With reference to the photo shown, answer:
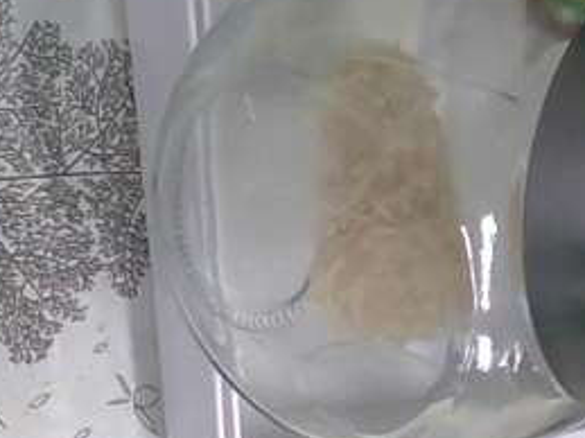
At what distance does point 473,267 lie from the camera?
0.147 meters

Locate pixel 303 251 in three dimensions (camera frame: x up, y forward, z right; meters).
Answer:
(-0.006, 0.162, 0.001)

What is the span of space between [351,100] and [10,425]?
0.141 meters

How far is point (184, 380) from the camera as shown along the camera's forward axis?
24.4 centimetres

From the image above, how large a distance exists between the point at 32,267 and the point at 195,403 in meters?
0.054

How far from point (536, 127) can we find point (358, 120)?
2.7 centimetres

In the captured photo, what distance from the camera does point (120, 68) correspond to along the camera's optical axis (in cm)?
25.1

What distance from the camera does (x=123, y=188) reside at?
254 millimetres

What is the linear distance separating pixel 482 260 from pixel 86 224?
0.433ft

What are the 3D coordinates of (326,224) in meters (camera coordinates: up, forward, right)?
(-0.001, 0.160, 0.005)

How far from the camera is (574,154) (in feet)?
0.451

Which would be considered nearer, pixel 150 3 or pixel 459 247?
pixel 459 247

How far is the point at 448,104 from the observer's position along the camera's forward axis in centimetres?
14.8

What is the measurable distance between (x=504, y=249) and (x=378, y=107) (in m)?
0.029

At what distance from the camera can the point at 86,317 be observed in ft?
0.826

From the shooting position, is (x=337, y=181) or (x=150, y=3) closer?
(x=337, y=181)

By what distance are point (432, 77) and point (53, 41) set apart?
0.124 m

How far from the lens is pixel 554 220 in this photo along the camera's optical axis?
139 millimetres

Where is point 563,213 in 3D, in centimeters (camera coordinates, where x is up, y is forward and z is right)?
(0.0, 13.8, 3.6)

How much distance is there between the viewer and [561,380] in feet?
0.488
